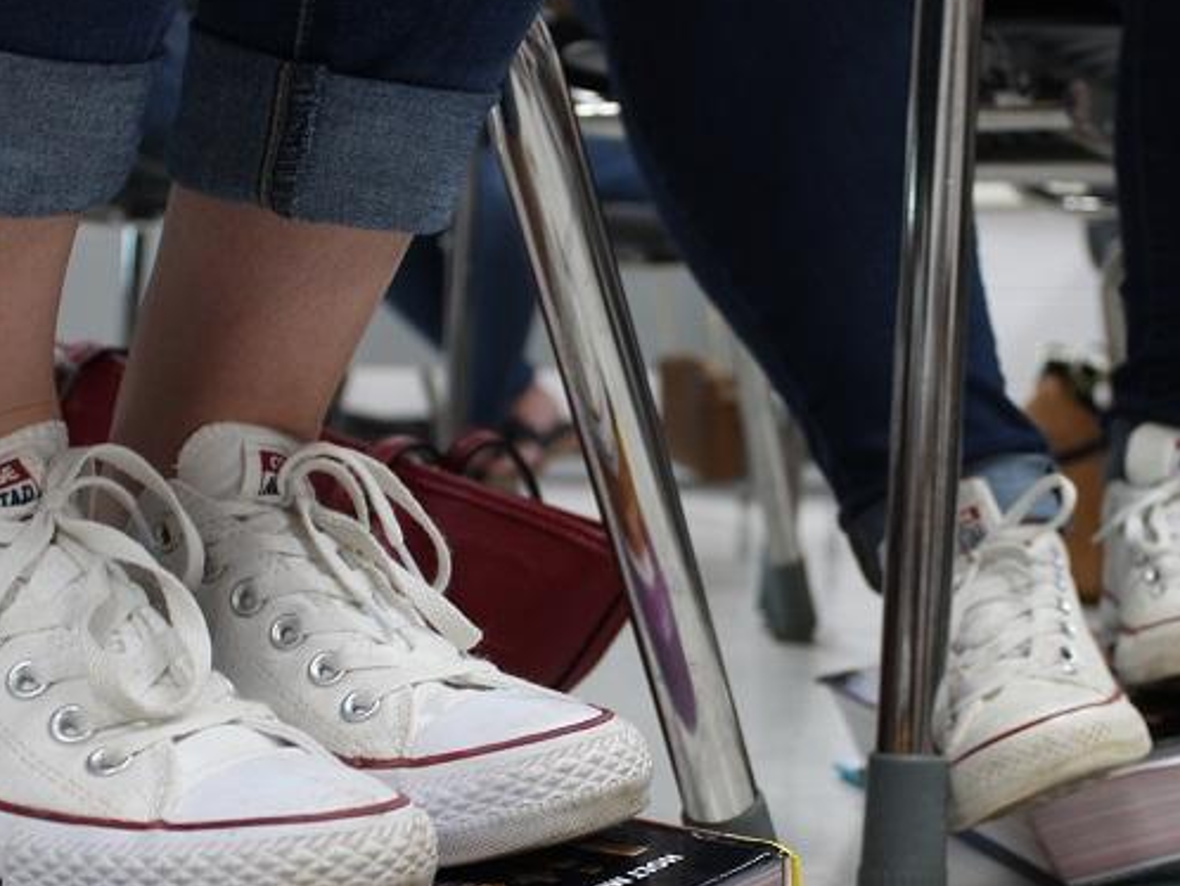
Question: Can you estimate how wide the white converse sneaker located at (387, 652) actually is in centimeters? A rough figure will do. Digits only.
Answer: 8

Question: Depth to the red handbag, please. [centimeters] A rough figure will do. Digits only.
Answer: 131

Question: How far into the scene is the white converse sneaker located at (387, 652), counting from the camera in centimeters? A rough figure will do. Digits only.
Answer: 106

